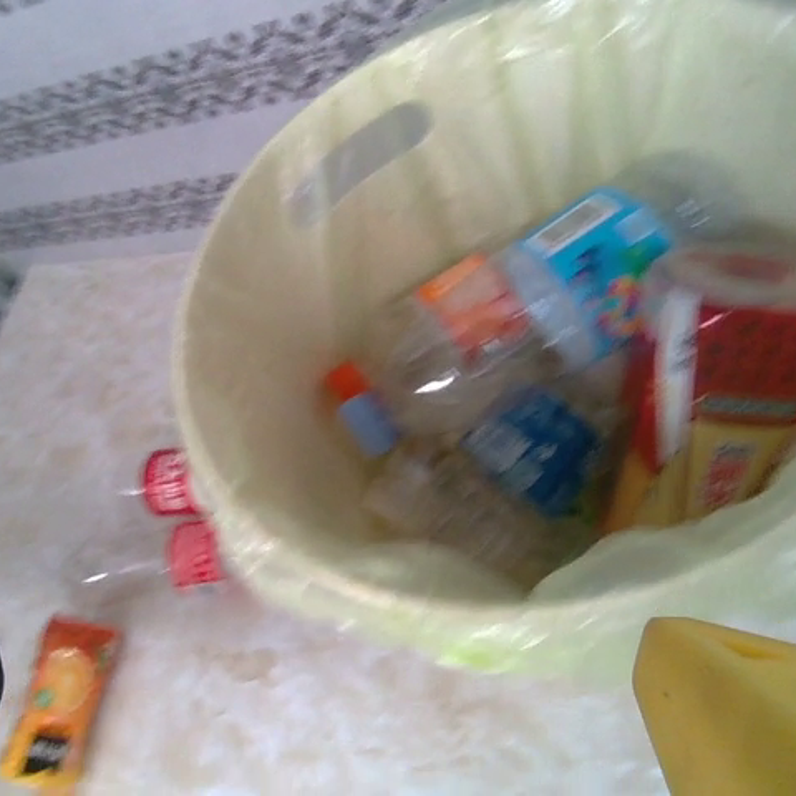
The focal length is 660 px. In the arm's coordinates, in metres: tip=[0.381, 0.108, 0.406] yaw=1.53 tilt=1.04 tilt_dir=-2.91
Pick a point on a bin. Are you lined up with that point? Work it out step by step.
Bin: pixel (514, 106)
Going straight down, the gripper lands at: (577, 754)
Gap right in the image ~ 0.047 m, ignoring height (the point only appears left of the landing spot because of the viewpoint)
Gap up in the image ~ 0.272 m
Image right, in the arm's axes = (cos(yaw), sin(yaw)) = (cos(1.53), sin(1.53)) = (0.041, 0.999)
Image up, in the arm's axes = (-sin(yaw), cos(yaw)) = (-0.999, 0.041)
Move = gap right * image right + gap up * image up = 0.047 * (0.041, 0.999) + 0.272 * (-0.999, 0.041) = (-0.270, 0.058) m
Target = tip + move = (0.381, 0.108) + (-0.270, 0.058) = (0.111, 0.166) m
Distance to move = sqrt((-0.270)**2 + 0.058**2) = 0.276 m
Lined up (within 0.02 m)? 0.276 >= 0.02, so no
